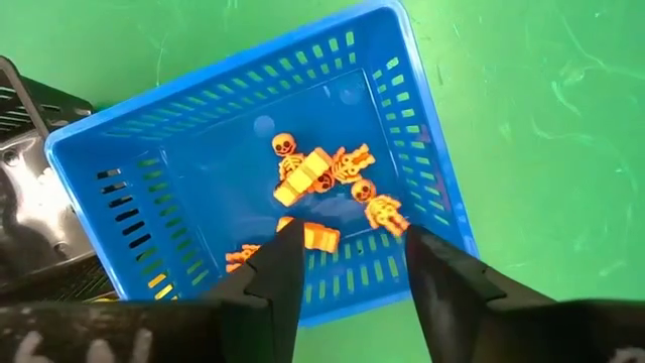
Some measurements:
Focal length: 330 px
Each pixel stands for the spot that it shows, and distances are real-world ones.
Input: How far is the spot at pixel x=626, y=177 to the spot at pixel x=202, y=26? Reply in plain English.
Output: Estimated: 22.7 centimeters.
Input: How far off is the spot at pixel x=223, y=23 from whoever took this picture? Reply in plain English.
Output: It's about 16.7 centimeters away.
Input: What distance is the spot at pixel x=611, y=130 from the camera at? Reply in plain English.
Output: I'd estimate 15.8 centimeters.
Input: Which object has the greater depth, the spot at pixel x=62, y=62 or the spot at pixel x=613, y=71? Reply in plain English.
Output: The spot at pixel x=62, y=62, by depth.
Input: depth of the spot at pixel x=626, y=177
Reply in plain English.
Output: The spot at pixel x=626, y=177 sits about 16.1 centimeters away.
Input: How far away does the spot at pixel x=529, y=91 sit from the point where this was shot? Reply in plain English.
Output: 15.9 centimeters.
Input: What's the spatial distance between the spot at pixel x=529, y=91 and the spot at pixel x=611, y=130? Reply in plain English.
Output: Roughly 4.4 centimeters in a straight line.
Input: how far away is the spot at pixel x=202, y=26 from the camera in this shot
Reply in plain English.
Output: The camera is 16.8 centimeters from the spot at pixel x=202, y=26.
